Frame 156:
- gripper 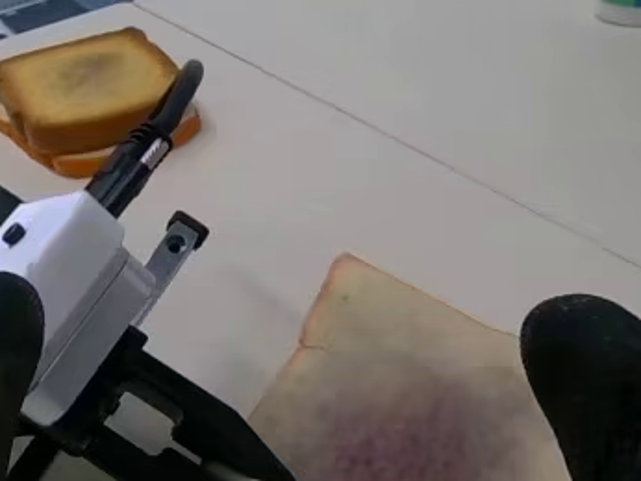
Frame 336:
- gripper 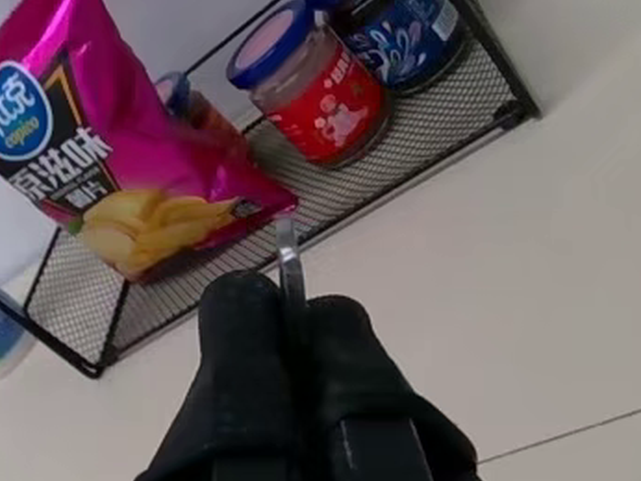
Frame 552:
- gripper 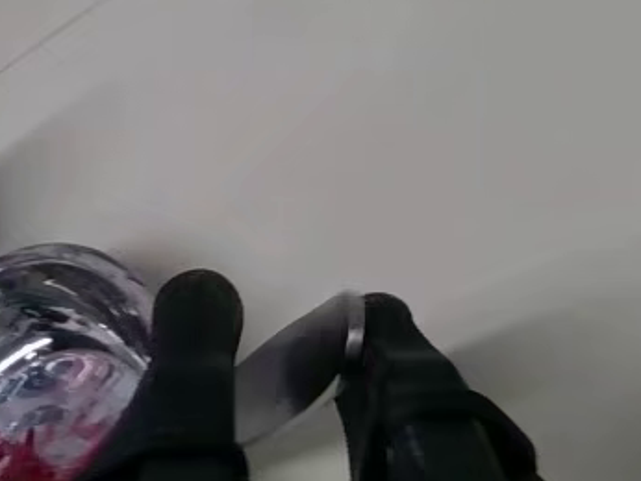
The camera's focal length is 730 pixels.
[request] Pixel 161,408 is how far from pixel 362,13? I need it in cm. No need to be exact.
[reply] Around 16 centimetres, point to point.
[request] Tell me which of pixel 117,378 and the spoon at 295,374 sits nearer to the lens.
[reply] The nearer one is the spoon at 295,374.
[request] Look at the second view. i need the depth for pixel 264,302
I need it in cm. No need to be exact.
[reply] The camera is 8 centimetres from pixel 264,302.
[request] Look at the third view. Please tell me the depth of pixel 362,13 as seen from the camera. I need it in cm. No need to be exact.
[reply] Pixel 362,13 sits about 21 centimetres away.
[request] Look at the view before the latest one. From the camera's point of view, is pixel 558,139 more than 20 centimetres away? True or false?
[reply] true
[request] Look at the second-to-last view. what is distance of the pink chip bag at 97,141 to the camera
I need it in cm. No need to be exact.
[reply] Close to 36 centimetres.
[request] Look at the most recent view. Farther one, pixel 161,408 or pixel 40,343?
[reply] I'd go with pixel 40,343.
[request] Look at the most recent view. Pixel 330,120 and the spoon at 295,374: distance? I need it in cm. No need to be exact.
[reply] I'd say 11 centimetres.
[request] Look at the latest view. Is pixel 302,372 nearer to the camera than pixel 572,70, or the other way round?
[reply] Pixel 302,372, by the look of it.
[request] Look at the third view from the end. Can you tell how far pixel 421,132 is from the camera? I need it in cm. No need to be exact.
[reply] Its depth is about 43 centimetres.
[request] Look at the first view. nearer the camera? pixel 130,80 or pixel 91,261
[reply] The nearer one is pixel 91,261.
